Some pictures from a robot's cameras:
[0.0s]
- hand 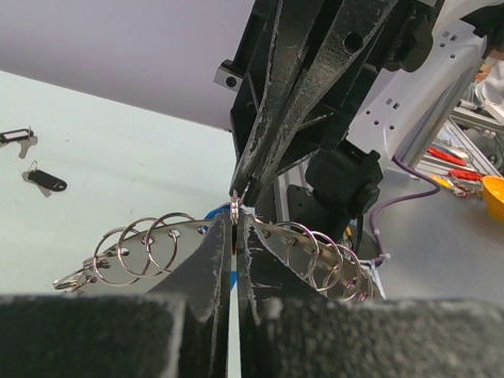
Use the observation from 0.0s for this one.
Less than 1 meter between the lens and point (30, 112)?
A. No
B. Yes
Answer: B.
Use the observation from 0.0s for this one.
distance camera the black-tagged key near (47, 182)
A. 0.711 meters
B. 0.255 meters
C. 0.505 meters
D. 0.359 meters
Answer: C.
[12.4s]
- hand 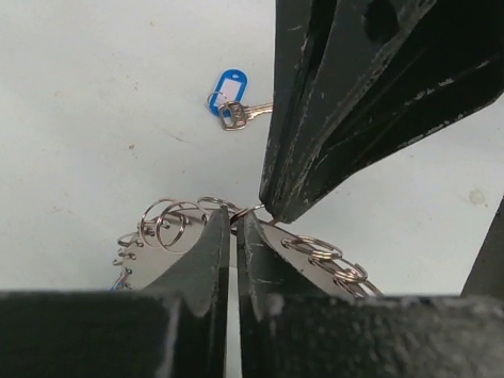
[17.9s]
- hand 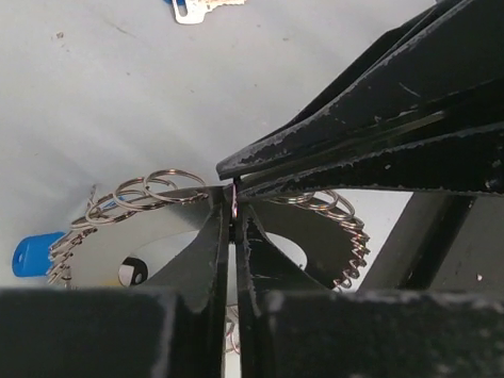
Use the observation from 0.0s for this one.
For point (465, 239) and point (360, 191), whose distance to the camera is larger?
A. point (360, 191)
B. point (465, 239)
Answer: B.
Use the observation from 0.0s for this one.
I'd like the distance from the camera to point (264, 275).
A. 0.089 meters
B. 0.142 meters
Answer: A.
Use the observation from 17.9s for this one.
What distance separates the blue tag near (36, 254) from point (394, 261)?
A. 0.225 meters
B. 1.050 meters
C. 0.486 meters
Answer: A.
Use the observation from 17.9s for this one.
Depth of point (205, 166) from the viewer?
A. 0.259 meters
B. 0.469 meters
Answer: A.
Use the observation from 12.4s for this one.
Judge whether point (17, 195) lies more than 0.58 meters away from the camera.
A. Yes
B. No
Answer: B.
